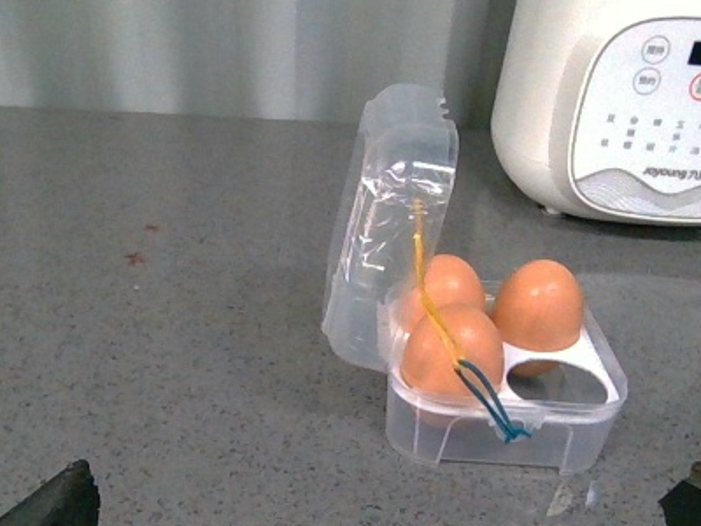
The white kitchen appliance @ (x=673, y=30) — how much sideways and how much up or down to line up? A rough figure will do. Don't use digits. Right by twenty-one centimetres / up by two centimetres.
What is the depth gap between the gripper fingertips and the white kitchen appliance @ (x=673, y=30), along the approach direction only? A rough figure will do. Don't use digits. Thirty-nine centimetres.
